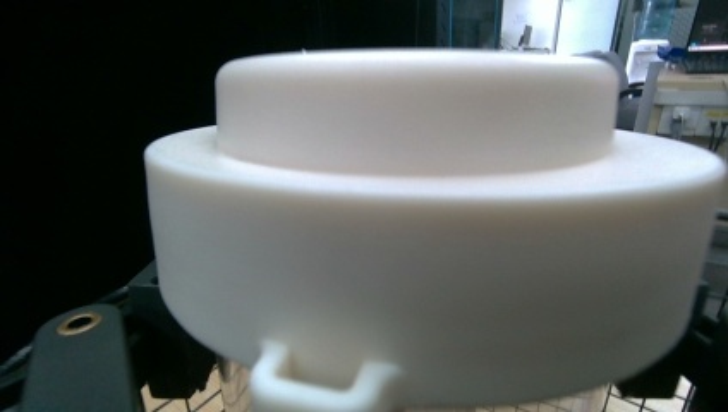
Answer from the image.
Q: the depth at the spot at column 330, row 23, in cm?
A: around 124.5 cm
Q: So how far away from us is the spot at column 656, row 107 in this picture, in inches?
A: around 43.4 in
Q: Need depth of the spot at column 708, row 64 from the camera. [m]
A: around 1.256 m
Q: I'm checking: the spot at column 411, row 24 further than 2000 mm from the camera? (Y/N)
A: N
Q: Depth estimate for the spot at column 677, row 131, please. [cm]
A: around 108.9 cm
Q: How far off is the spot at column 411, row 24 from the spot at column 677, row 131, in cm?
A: around 85.2 cm
